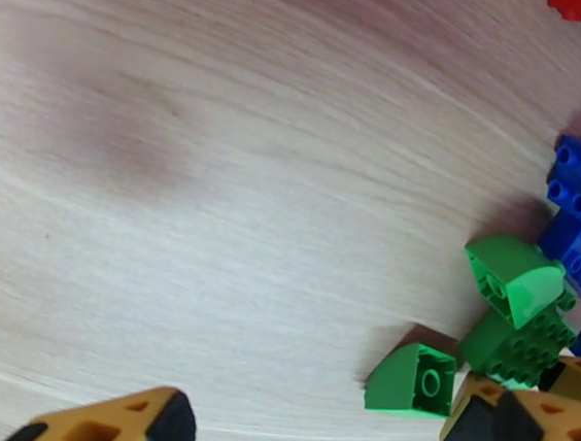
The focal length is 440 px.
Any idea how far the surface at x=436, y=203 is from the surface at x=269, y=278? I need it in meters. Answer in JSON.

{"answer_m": 0.070}

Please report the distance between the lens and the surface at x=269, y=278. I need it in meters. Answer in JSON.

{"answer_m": 0.159}

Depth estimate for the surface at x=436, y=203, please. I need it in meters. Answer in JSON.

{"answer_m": 0.162}

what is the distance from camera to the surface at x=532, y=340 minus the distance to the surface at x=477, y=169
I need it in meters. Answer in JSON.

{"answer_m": 0.028}

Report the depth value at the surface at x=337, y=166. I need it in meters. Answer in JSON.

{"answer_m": 0.146}

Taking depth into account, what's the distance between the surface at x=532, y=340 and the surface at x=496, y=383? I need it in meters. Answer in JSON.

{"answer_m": 0.029}

